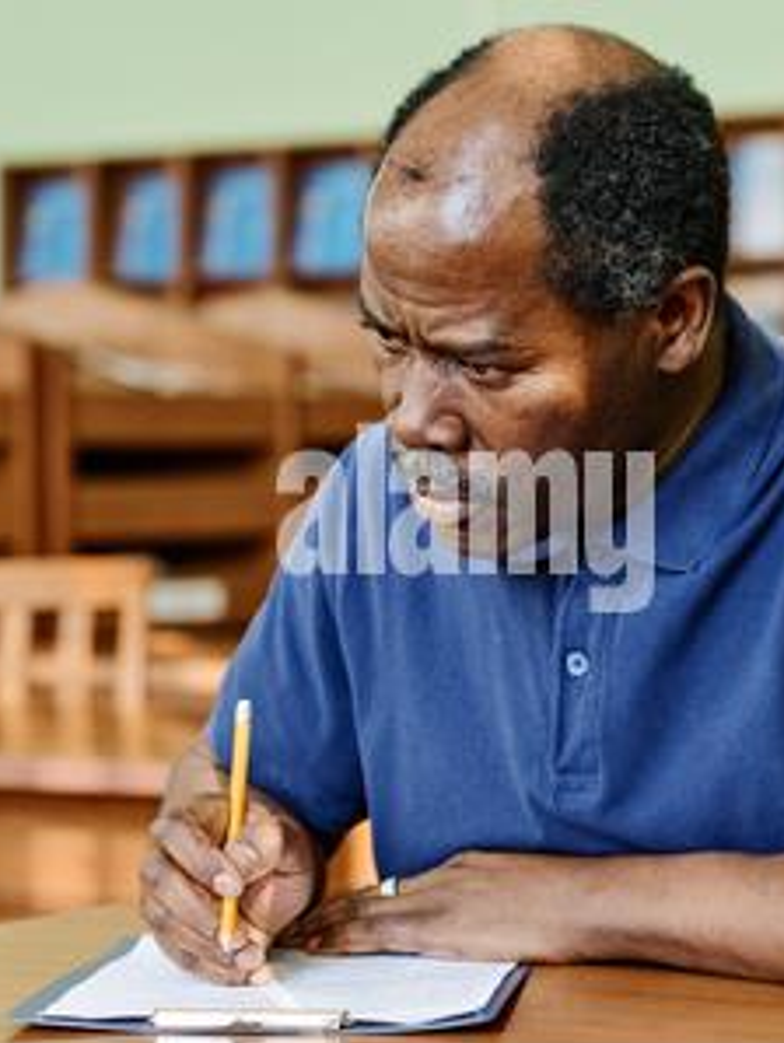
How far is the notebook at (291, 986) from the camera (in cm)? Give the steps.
Edges: (45, 986), (518, 993)
Actual size: about 24.9 cm
Size in pixels = sqrt((518 - 45)^2 + (993 - 986)^2) = 473 px
Focal length: about 2500 px
Distance from the camera = focal length * actual size / size in pixels = 2500 * 24.9 / 473 = 131.6 cm
